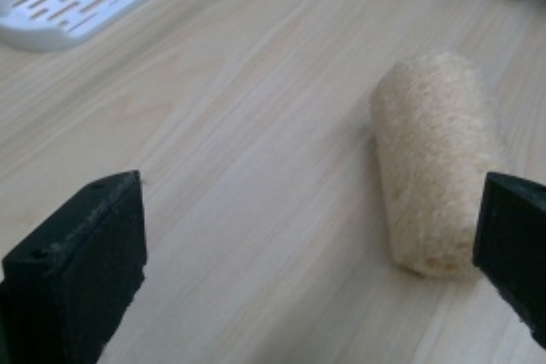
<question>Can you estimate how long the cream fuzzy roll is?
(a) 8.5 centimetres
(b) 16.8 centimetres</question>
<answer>(a) 8.5 centimetres</answer>
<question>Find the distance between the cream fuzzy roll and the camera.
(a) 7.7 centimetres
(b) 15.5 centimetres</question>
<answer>(b) 15.5 centimetres</answer>
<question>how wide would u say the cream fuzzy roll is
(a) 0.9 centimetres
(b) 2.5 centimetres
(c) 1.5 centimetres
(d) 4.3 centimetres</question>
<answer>(d) 4.3 centimetres</answer>
